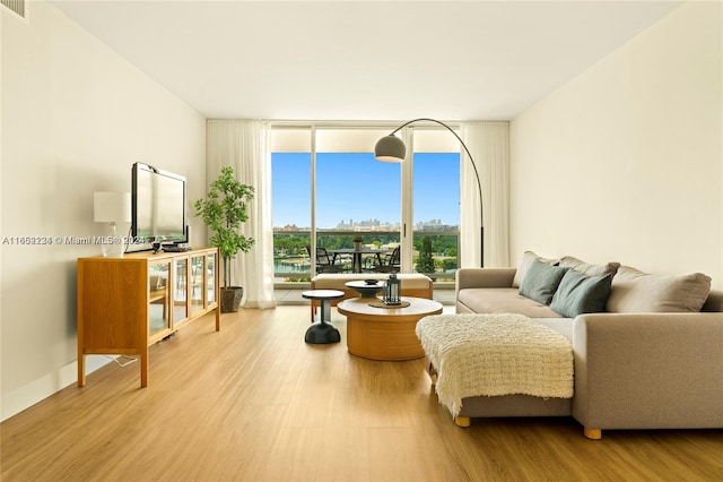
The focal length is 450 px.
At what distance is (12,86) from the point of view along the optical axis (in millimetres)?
2672

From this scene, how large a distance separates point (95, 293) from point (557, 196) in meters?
4.45

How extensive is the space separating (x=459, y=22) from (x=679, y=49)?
1495 mm

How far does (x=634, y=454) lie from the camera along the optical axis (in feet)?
6.99

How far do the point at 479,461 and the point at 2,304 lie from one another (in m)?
2.74

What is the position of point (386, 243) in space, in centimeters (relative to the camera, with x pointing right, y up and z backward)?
(40, -4, -716)

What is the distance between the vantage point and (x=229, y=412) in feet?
8.66

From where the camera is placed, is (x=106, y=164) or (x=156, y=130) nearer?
(x=106, y=164)

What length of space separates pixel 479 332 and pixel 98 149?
10.4 ft

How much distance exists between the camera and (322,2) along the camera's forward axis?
9.96ft

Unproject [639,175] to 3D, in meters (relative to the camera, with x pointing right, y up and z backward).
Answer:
(2.16, 0.50, -3.51)

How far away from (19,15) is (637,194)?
173 inches

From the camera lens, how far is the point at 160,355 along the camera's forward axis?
3854mm

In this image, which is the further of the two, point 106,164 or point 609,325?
point 106,164

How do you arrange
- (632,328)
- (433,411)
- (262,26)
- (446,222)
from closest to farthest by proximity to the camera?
1. (632,328)
2. (433,411)
3. (262,26)
4. (446,222)

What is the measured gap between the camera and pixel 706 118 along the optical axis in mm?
2859

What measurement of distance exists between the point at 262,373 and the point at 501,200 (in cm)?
431

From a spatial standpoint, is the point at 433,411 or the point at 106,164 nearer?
the point at 433,411

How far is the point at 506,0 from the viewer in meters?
3.00

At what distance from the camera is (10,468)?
2021mm

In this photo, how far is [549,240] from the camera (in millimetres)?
5141

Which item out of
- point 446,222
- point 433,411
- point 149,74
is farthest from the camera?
point 446,222

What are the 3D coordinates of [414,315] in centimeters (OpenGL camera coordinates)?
(42, -59, -360)
